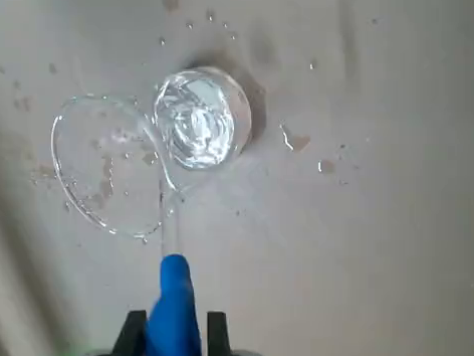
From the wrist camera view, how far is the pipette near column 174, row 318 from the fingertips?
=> 2cm.
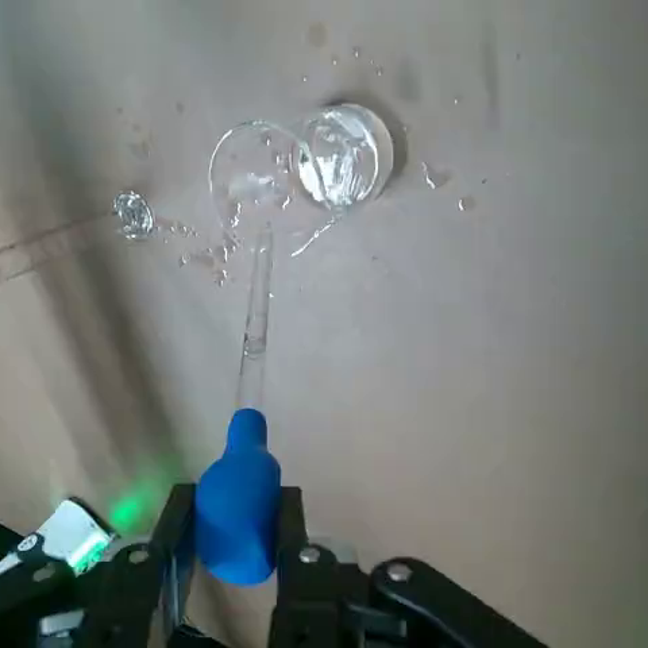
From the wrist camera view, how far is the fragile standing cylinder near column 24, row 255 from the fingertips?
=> 42cm.
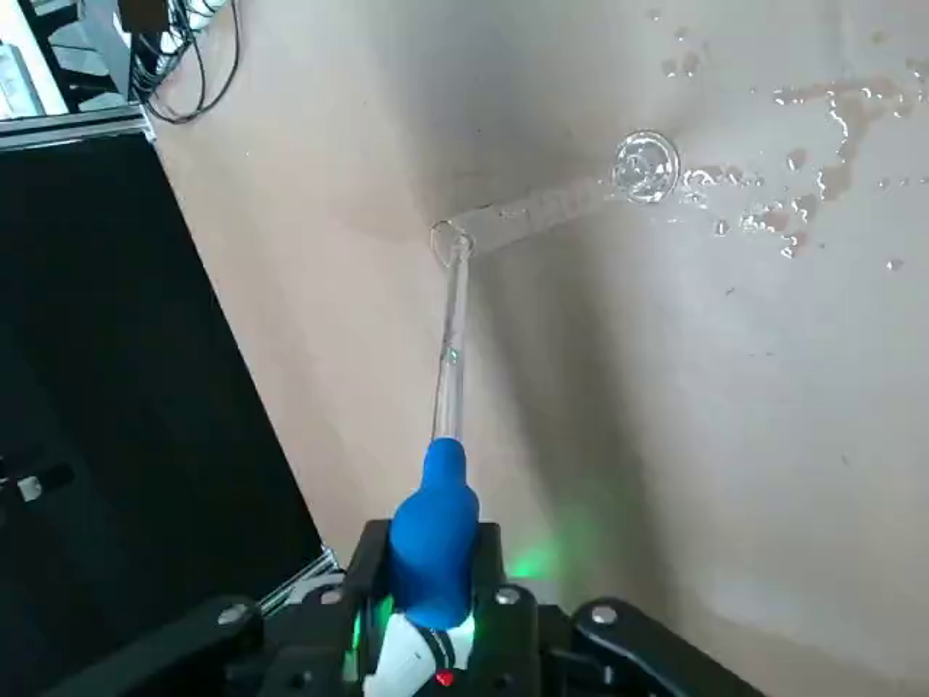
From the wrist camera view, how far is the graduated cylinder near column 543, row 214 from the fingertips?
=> 28cm.
